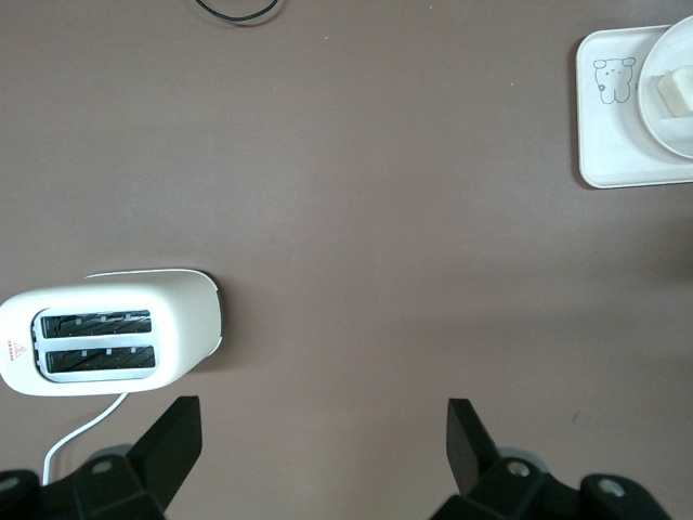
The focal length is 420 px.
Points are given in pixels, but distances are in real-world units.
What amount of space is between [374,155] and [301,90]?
14.2 centimetres

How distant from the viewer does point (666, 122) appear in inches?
23.91

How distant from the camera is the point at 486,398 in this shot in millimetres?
643

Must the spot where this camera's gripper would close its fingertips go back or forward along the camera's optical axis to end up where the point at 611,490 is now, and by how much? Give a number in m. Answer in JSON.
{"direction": "back", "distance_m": 0.070}

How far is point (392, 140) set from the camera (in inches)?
24.20

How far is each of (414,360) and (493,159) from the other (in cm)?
32.1

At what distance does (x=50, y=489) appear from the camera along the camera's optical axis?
105mm

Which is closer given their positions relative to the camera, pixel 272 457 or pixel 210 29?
pixel 210 29

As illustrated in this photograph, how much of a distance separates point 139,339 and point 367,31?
519 millimetres

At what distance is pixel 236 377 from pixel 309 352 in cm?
11.9

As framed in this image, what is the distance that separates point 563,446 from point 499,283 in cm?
27.8

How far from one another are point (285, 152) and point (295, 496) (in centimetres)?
53.3

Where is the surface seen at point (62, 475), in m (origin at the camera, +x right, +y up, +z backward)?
(-0.454, -0.332, -0.657)

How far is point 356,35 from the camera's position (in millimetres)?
604

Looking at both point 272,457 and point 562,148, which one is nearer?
point 562,148

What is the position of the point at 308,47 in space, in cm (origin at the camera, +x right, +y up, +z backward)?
(-6.1, 31.6, -60.6)

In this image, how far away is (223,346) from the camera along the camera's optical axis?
640 mm

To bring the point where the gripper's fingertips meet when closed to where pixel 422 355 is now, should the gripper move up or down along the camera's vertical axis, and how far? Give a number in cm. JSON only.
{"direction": "down", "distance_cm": 7.7}

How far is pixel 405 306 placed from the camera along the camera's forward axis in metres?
0.633

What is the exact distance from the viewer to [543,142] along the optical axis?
0.613 meters

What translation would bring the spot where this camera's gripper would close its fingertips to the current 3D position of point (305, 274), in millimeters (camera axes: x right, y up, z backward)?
(-56, 47, -467)

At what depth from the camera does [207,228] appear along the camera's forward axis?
627 millimetres

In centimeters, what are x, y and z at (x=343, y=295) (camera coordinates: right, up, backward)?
(-0.9, -4.6, -63.3)

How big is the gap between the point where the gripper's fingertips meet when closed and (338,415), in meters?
0.512
